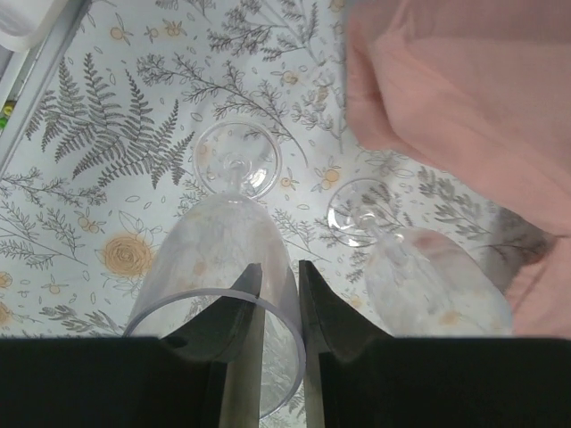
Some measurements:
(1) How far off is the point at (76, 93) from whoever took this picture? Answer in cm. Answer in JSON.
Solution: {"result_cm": 30.7}
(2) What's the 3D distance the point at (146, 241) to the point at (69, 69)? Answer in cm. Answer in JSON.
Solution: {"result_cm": 15.6}
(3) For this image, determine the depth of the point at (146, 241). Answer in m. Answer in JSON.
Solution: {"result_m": 0.357}
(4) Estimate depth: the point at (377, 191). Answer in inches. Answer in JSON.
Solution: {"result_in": 14.4}
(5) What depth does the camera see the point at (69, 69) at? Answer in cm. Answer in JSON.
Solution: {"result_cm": 30.0}
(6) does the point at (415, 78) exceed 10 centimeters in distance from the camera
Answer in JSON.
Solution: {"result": true}
